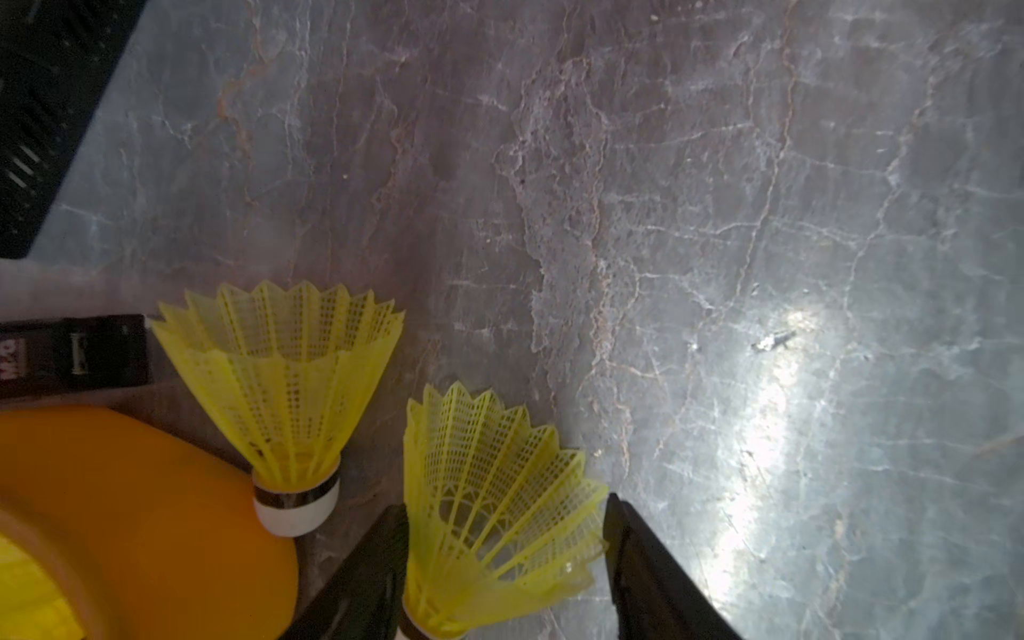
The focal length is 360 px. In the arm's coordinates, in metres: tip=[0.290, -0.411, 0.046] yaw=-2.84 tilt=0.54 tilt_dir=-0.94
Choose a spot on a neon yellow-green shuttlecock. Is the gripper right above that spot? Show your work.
Neon yellow-green shuttlecock: at (503, 503)
Going straight down, the gripper lands at: (523, 480)
Gap right in the image ≈ -0.006 m
Gap up in the image ≈ -0.006 m
Image right, in the arm's axes = (cos(yaw), sin(yaw)) = (cos(-2.84), sin(-2.84)) = (-0.955, -0.297)
Image up, in the arm's axes = (-sin(yaw), cos(yaw)) = (0.297, -0.955)
Move = gap right × image right + gap up × image up = -0.006 × (-0.955, -0.297) + (-0.006) × (0.297, -0.955) = (0.004, 0.008) m
Target = tip + move = (0.290, -0.411) + (0.004, 0.008) = (0.294, -0.403) m
Distance to move = √(0.004² + 0.008²) = 0.009 m
Lined up (within 0.02 m)? 0.009 < 0.02, so yes
